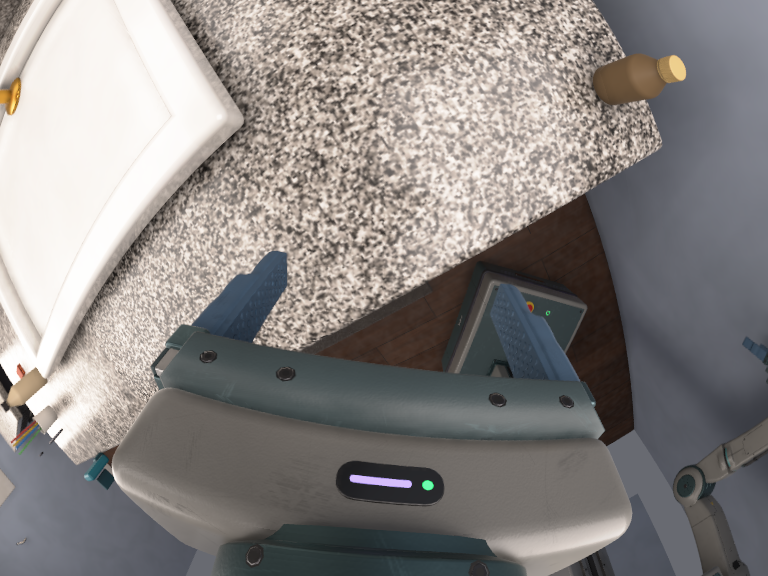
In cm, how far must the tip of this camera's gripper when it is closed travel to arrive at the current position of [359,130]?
23.5

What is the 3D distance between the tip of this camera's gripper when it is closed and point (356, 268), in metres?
0.223

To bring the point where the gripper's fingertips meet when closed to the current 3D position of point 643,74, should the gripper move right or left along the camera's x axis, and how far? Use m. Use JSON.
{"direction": "right", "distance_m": 0.252}

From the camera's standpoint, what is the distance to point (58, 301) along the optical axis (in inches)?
14.44

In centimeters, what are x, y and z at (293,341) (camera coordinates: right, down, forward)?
(-12.5, 7.4, 42.7)

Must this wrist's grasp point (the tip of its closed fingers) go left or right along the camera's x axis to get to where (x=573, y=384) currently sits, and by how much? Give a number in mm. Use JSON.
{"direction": "right", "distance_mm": 49}

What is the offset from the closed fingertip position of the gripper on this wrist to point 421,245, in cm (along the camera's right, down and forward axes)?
(3.9, -4.7, 20.3)

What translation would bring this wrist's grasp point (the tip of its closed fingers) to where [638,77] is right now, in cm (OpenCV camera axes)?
(25.0, -20.8, 3.3)

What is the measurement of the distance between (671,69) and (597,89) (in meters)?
0.122

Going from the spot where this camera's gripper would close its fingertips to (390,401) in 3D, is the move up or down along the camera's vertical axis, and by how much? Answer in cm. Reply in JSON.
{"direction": "down", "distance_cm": 2.7}

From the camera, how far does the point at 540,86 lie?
0.286 metres

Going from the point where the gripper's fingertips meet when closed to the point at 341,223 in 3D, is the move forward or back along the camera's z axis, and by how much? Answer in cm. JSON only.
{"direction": "forward", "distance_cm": 19.9}

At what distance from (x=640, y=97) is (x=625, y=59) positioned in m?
0.044

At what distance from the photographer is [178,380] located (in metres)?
0.061

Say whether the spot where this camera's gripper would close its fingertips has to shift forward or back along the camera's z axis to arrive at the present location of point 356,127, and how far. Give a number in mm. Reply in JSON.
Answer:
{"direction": "forward", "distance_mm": 157}

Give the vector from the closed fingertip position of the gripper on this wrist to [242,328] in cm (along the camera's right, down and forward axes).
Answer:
(-5.8, 1.7, -5.2)

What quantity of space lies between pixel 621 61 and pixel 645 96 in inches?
1.81

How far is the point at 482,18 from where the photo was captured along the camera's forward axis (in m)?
0.260

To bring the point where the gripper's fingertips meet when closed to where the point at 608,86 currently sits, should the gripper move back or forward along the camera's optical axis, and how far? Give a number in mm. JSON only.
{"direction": "forward", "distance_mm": 83}

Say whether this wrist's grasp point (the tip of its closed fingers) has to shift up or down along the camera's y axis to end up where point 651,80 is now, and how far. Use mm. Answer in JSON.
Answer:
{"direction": "up", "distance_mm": 202}
